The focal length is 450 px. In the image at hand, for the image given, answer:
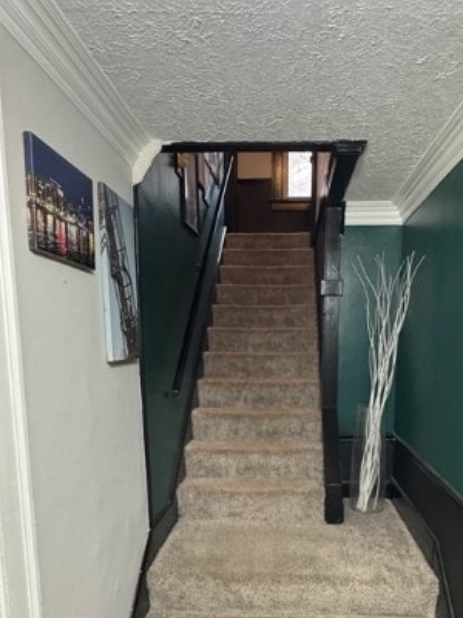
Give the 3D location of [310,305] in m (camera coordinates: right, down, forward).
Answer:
(0.69, 0.02, 3.85)

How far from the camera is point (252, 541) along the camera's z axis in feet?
6.82

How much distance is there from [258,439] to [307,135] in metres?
1.75

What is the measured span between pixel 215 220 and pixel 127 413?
2.63 meters

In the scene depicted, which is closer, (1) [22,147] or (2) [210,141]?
(1) [22,147]

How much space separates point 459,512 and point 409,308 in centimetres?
132

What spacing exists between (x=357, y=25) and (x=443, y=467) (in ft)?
5.40

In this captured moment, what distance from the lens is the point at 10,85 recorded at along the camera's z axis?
50.3 inches

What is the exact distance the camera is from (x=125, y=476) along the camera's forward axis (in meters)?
1.80

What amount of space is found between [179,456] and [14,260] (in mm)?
1771

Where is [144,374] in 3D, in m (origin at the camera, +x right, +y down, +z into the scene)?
(-0.40, 0.34, 2.14)

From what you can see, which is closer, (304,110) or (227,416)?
(304,110)

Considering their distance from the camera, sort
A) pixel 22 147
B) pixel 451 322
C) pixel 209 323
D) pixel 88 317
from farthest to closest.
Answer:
pixel 209 323 > pixel 451 322 > pixel 88 317 > pixel 22 147

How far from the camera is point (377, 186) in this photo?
2.68 m

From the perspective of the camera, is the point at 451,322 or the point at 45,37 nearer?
the point at 45,37

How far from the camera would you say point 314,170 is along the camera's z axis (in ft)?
16.5

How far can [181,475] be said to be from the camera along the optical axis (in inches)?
101

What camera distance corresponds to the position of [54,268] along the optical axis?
138 centimetres

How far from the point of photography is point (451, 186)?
2.07 metres

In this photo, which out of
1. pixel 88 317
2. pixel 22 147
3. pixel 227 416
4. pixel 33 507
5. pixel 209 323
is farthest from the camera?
pixel 209 323

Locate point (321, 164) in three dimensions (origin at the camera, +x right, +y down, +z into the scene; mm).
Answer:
(842, -1205, 4354)

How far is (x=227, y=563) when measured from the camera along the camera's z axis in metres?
1.88

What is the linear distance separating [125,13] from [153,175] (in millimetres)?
1199
